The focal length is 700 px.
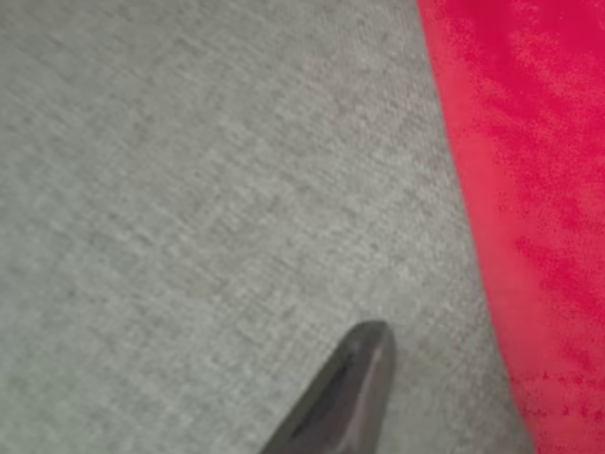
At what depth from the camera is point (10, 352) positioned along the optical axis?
11.8cm

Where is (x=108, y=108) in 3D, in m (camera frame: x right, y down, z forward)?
(-0.030, -0.019, 0.130)

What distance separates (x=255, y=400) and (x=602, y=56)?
0.074 metres

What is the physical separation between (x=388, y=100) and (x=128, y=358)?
2.20 inches

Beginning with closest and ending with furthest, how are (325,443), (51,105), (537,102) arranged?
(325,443) < (537,102) < (51,105)

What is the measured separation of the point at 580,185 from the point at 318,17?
56mm

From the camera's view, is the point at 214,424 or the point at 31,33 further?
the point at 31,33

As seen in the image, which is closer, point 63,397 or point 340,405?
point 340,405

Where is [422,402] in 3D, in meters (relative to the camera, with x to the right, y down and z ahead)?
(0.017, 0.025, 0.100)

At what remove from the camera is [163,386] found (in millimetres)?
110

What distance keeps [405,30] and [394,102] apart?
15mm

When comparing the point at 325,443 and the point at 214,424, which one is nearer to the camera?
the point at 325,443

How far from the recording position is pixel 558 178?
10.0cm

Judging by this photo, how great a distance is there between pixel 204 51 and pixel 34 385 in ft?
0.191

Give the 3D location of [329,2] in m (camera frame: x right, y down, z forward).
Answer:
(0.005, -0.040, 0.129)

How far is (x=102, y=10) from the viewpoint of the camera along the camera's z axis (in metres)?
0.137

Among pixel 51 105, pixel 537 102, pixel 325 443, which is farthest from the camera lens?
pixel 51 105

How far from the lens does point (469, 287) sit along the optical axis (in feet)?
0.342

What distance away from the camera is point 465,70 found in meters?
0.109

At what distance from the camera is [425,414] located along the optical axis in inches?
3.92

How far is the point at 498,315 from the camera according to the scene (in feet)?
0.323

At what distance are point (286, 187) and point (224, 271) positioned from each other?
0.016 metres

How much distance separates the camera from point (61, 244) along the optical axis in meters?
0.122
